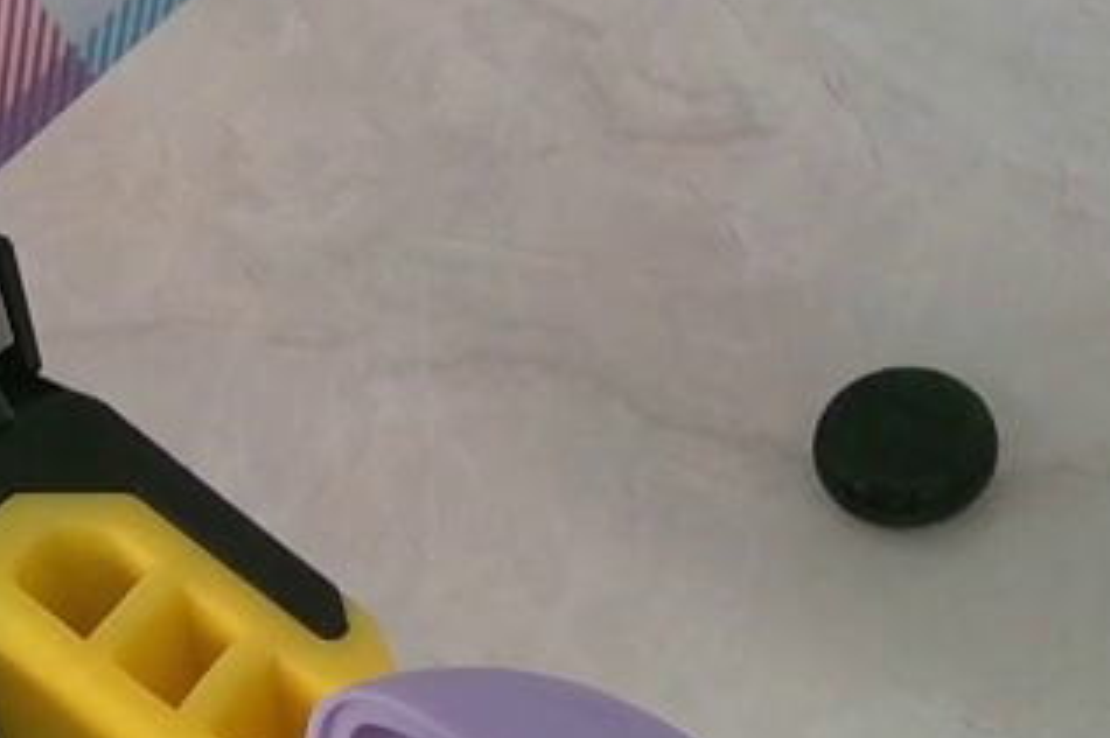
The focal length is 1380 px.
is a 35 mm opening between the fingers wide enough for the small round black disc?
No.
If the camera stays put, does the small round black disc need to go right or left to end up horizontally centred?
Left.
